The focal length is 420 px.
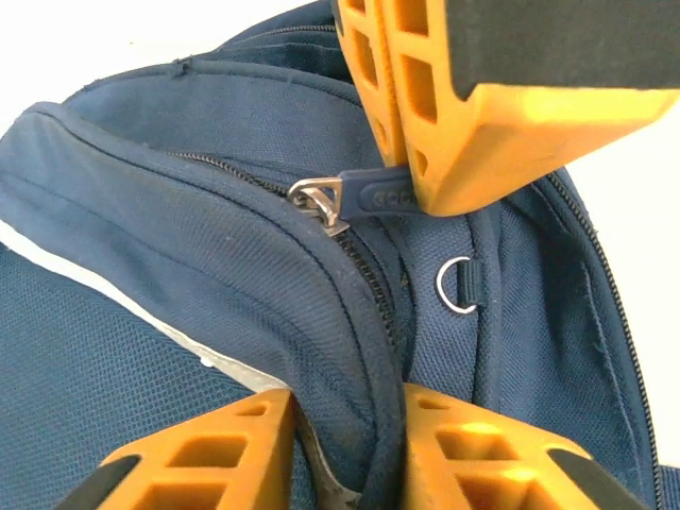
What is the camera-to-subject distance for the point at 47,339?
0.456 ft

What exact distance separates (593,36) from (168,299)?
10.6 centimetres

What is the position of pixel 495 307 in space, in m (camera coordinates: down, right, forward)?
(0.013, 0.039, 0.100)

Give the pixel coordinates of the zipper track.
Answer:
[373,284]

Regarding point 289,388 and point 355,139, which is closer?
point 289,388

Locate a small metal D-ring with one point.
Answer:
(440, 284)

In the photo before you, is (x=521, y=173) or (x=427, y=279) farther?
(x=427, y=279)

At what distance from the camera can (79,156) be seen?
12.6 cm

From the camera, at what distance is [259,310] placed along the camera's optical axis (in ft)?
0.31

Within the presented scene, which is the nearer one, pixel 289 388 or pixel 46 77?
pixel 289 388

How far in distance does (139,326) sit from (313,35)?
114mm

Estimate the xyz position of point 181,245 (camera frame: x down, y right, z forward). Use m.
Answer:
(-0.002, -0.040, 0.106)

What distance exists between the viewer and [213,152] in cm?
12.9

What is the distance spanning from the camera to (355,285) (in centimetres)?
7.9

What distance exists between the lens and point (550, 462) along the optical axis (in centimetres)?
5.9

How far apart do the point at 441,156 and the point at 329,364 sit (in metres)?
0.04

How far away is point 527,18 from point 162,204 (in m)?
0.09

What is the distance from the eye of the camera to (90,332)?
13.2 cm

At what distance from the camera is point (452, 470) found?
59 mm
